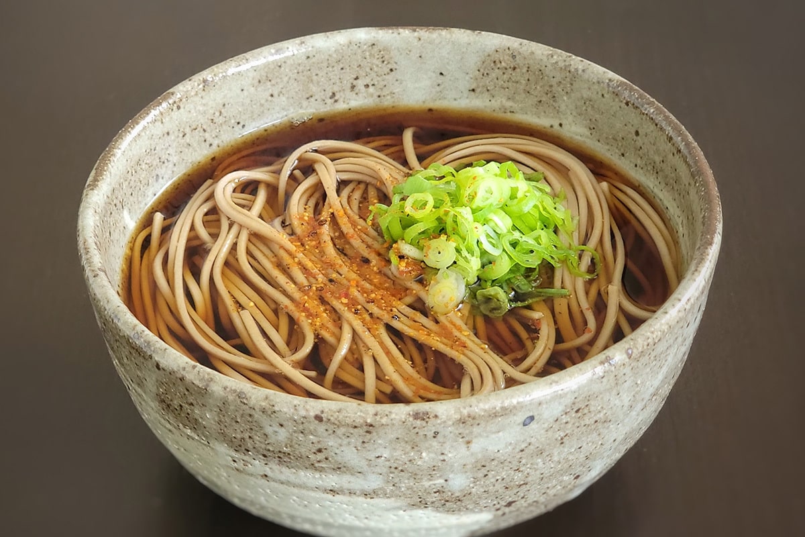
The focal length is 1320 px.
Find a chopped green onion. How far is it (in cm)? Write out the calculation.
Position in the image: (482, 233)
Endpoints: (371, 208), (598, 262)
Apparent span = sqrt((598 - 371)**2 + (262 - 208)**2) = 233 px
True span ~ 6.2 cm
Distance = focal length * true span / apparent span = 1320 * 6.2 / 233 = 35.1 cm
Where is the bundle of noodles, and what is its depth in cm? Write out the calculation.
Position in the image: (361, 309)
Endpoints: (132, 277), (675, 273)
Apparent span = sqrt((675 - 132)**2 + (277 - 273)**2) = 543 px
True span ~ 14.8 cm
Distance = focal length * true span / apparent span = 1320 * 14.8 / 543 = 36.0 cm
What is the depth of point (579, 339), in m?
0.343
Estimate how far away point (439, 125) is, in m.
0.415
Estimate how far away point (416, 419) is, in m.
0.281
